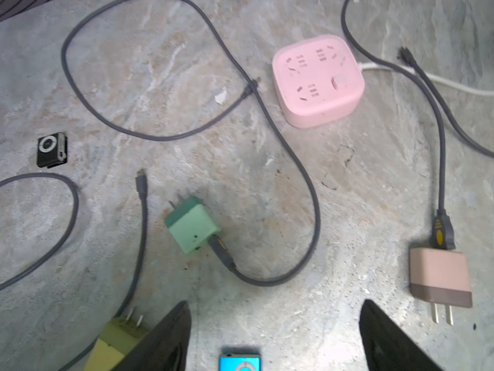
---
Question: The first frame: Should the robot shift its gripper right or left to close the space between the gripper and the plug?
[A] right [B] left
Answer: [A] right

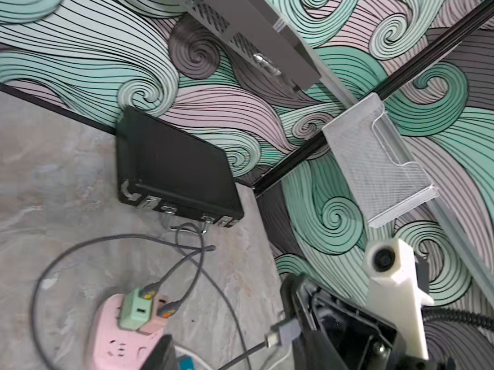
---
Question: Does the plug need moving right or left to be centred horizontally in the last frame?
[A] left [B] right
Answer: [B] right

